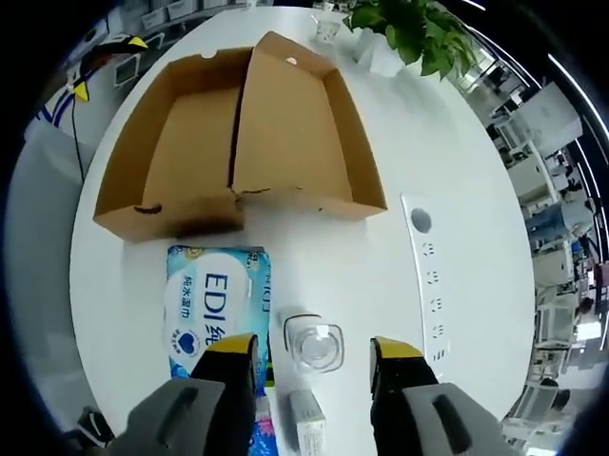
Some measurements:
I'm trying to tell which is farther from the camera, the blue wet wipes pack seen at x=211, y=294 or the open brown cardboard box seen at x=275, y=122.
Comparing how far the blue wet wipes pack seen at x=211, y=294 and the open brown cardboard box seen at x=275, y=122 are from the camera, the farther is the open brown cardboard box.
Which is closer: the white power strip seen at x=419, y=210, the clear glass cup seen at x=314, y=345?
Looking at the white power strip seen at x=419, y=210 and the clear glass cup seen at x=314, y=345, what sits nearer the lens is the clear glass cup.
